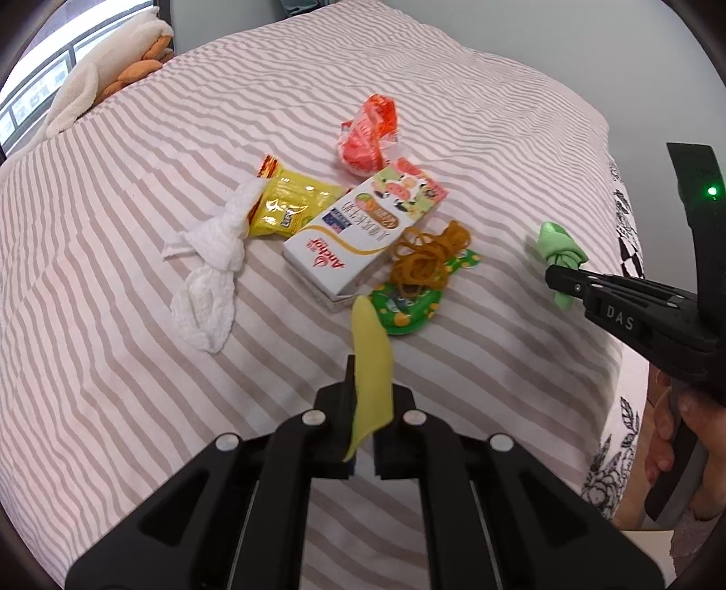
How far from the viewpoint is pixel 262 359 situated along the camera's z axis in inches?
6.56

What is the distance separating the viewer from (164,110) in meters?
0.291

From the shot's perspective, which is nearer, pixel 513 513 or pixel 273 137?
pixel 513 513

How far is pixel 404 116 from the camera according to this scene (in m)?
0.334

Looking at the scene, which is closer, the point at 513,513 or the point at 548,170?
the point at 513,513

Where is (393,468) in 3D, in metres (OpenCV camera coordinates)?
(0.008, 0.045, 0.063)

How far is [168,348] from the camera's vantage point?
0.508 feet

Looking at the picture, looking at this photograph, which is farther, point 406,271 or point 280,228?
point 280,228

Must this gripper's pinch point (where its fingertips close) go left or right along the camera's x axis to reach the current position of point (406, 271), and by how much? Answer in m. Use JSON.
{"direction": "right", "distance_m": 0.026}

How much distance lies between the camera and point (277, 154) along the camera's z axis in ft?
0.850

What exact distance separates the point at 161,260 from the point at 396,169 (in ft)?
0.668

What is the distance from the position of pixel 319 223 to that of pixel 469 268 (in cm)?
11.4

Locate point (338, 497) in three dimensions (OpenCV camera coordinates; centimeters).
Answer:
(-1.4, 10.8, 12.0)

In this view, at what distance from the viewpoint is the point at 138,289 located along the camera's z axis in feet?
0.556

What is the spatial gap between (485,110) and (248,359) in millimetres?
525

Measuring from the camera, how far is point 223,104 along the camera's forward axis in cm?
30.2

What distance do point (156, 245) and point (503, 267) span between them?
11.43 inches

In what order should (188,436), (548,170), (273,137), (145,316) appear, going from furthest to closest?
(548,170) > (273,137) > (145,316) > (188,436)

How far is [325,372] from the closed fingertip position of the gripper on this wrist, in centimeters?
4.4

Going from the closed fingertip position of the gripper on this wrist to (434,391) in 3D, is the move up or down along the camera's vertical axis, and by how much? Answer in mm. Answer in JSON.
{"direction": "down", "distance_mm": 21}

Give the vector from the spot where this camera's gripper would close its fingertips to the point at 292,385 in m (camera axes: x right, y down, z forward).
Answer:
(-0.043, 0.020, 0.028)

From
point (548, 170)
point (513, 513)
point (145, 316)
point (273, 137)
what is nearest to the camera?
point (513, 513)

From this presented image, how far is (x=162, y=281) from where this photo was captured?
0.175 metres

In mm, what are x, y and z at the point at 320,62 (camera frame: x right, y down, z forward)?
(-87, -457, 403)

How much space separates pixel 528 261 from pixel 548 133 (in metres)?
0.385

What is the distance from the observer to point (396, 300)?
0.591ft

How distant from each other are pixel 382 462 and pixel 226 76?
59.4 centimetres
